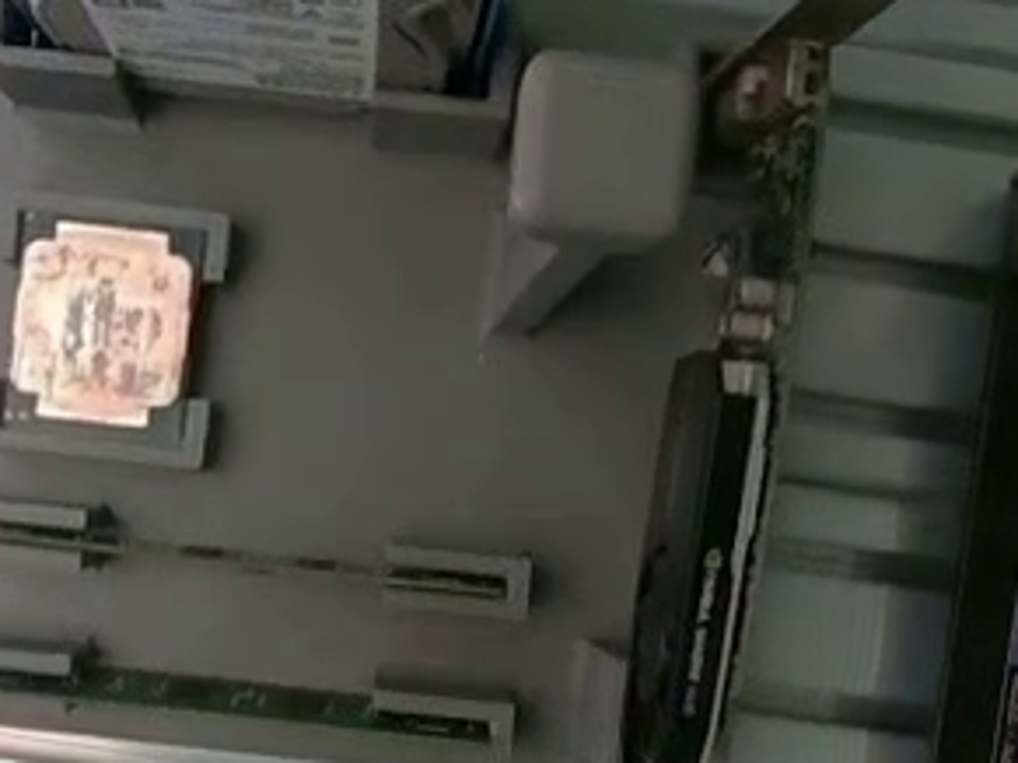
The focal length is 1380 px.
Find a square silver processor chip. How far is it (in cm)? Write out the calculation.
Location: (106, 292)
Edge pixels: (91, 421), (112, 230)
Size in pixels = √((112 - 91)² + (421 - 230)²) = 192 px
Physical size ≈ 4.8 cm
Depth = focal length × physical size / size in pixels = 1380 × 4.8 / 192 = 34.5 cm
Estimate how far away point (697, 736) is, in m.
0.29
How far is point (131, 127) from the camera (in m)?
0.36
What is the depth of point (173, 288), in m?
0.35
